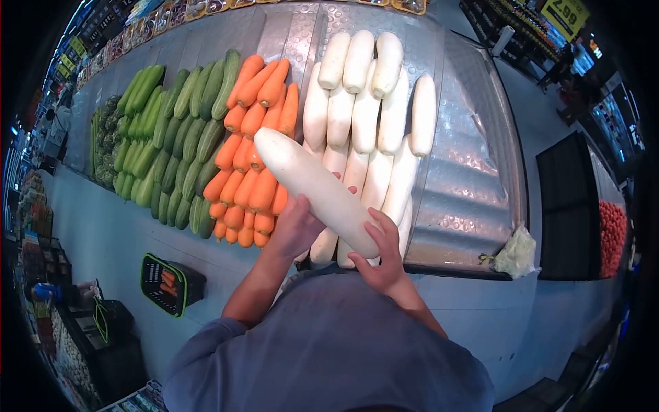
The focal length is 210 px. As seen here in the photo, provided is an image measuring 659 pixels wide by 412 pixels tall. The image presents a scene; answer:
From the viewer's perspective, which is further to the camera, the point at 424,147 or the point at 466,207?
the point at 466,207

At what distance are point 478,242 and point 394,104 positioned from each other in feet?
1.91

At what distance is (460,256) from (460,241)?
0.207 feet

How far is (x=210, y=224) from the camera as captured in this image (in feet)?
1.91

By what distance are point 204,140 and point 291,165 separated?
43.4cm

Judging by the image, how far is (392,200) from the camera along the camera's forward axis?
528mm

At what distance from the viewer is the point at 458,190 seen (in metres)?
0.61

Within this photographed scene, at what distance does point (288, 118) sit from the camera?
0.49 m

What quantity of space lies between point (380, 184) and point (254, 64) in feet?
1.65

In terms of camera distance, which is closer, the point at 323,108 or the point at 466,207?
the point at 323,108

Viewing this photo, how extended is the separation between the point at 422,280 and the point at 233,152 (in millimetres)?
1612

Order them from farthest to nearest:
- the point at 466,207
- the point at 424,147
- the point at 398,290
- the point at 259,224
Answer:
the point at 466,207 > the point at 259,224 > the point at 424,147 > the point at 398,290

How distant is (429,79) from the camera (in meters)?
0.46

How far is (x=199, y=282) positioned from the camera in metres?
1.46

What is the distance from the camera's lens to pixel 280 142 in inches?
11.66

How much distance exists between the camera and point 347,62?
0.44 metres

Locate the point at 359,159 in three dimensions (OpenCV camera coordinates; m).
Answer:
(0.084, -0.122, 0.551)

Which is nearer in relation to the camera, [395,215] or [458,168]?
[395,215]

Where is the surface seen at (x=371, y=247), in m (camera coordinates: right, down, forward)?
(0.068, 0.068, 0.328)

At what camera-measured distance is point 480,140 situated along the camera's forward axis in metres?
0.54

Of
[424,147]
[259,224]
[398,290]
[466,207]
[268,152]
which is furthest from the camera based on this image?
[466,207]

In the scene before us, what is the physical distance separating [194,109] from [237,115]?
18.9cm

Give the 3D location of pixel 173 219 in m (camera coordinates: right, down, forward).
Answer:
(-0.552, 0.049, 0.607)
